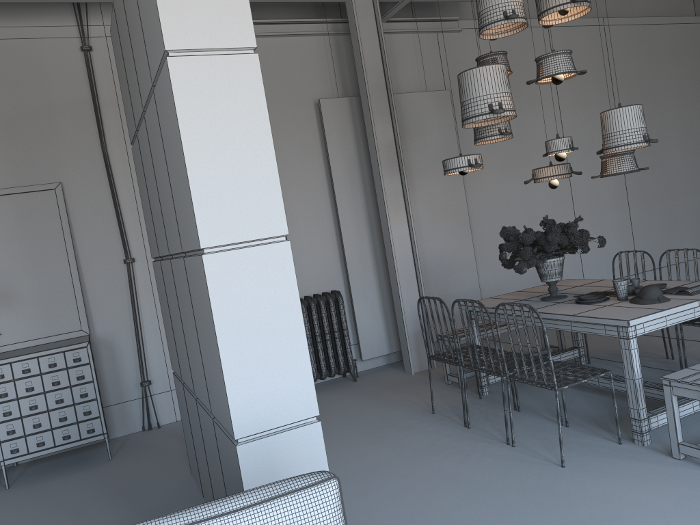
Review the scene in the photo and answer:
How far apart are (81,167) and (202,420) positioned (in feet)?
10.9

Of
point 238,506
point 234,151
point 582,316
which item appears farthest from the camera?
point 582,316

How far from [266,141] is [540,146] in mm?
5995

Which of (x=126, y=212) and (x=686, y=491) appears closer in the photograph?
(x=686, y=491)

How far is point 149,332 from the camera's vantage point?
19.3 feet

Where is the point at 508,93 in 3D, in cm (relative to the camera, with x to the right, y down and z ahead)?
(118, -125, 449)

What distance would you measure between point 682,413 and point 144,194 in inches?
148

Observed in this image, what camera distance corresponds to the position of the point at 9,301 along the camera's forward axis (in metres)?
5.31

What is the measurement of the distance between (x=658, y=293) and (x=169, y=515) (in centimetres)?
347

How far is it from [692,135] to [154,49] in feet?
28.5

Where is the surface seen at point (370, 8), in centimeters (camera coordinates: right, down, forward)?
(21, -259, 618)

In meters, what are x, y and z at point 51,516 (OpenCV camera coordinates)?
(-2.03, 1.72, 4.12)

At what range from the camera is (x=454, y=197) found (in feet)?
23.3

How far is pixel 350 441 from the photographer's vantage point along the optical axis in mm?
4604

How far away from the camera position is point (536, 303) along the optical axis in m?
4.67

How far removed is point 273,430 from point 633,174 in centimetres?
751

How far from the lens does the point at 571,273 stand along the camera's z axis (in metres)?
8.01

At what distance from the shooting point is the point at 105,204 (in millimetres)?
5734

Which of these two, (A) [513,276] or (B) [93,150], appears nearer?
(B) [93,150]

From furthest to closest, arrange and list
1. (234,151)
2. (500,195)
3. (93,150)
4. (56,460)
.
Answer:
(500,195)
(93,150)
(56,460)
(234,151)

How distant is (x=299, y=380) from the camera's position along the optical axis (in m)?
2.68

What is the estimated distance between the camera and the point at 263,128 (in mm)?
2629

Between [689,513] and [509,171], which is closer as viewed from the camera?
[689,513]
